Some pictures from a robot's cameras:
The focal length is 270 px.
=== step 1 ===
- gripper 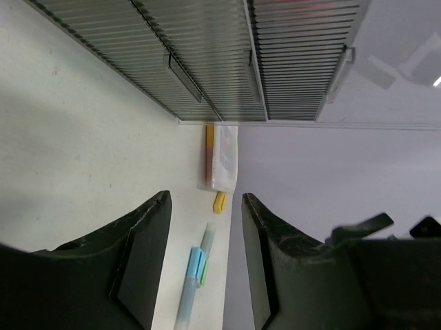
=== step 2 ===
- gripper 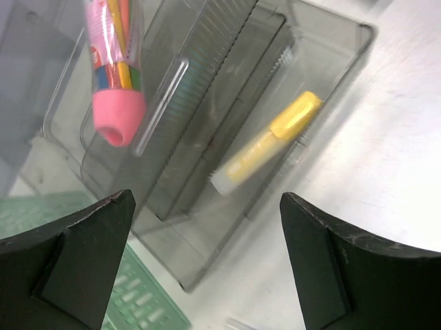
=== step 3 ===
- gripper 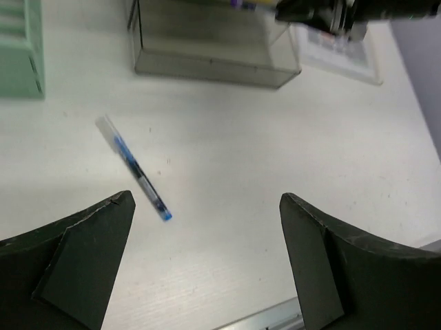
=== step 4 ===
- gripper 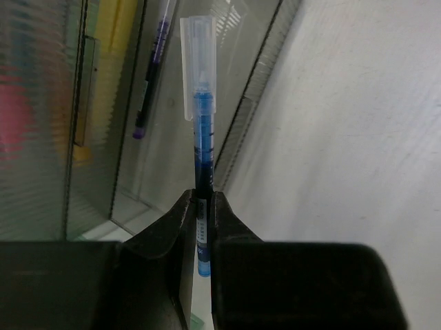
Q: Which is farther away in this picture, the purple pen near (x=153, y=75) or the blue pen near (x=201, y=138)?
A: That would be the purple pen.
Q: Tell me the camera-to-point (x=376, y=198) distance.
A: Roughly 0.211 m from the viewpoint.
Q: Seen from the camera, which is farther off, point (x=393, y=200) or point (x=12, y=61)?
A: Point (x=393, y=200) is farther.
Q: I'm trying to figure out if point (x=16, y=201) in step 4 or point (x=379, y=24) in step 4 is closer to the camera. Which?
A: Point (x=16, y=201) in step 4 is nearer.
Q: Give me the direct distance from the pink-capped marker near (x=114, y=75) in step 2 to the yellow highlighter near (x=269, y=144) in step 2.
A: ~0.134 m
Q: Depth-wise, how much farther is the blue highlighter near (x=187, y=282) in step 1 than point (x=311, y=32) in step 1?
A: By about 0.237 m.
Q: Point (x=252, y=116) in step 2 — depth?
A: The depth is 0.313 m.
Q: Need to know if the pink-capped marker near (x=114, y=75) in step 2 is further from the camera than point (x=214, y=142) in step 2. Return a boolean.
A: false
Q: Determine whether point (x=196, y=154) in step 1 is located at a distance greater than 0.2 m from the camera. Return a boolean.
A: true
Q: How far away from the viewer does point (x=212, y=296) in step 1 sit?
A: Point (x=212, y=296) in step 1 sits about 0.551 m away.
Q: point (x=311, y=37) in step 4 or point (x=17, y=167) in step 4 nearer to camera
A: The nearer one is point (x=17, y=167) in step 4.
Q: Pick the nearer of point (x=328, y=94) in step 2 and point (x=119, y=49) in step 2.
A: Closer: point (x=119, y=49) in step 2
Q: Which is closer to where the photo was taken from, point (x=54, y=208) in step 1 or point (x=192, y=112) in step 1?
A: That's point (x=54, y=208) in step 1.
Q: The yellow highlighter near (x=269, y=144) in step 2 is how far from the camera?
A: 0.229 m.
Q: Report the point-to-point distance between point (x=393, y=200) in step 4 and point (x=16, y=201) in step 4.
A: About 0.259 m.
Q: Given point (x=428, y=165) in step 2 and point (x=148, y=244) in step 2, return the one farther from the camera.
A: Point (x=148, y=244) in step 2, it's more distant.
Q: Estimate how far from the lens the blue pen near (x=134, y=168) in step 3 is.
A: 0.295 m or so.
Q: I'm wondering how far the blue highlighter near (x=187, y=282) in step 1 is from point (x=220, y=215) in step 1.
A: About 0.227 m apart.
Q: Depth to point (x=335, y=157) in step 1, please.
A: Maybe 0.762 m.
